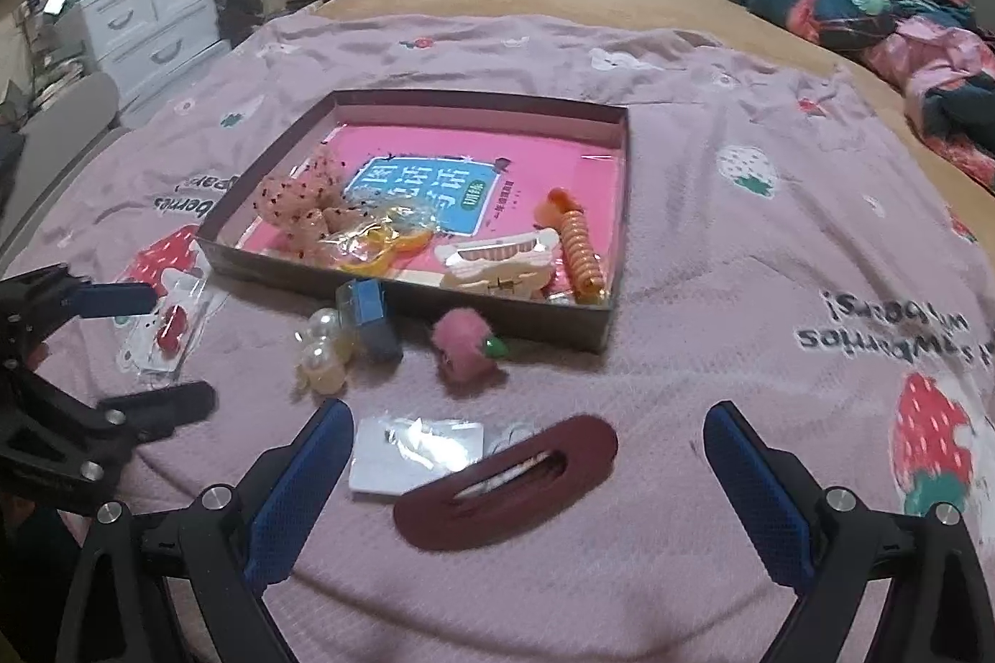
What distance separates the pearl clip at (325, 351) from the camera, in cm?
21.2 centimetres
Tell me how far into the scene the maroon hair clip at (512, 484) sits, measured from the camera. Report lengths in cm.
17.9 centimetres
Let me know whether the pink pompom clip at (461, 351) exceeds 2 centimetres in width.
Yes
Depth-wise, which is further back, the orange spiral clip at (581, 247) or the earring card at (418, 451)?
The orange spiral clip
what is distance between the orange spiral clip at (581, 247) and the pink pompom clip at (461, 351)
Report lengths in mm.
106 millimetres
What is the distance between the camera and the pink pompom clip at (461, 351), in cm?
21.5 centimetres
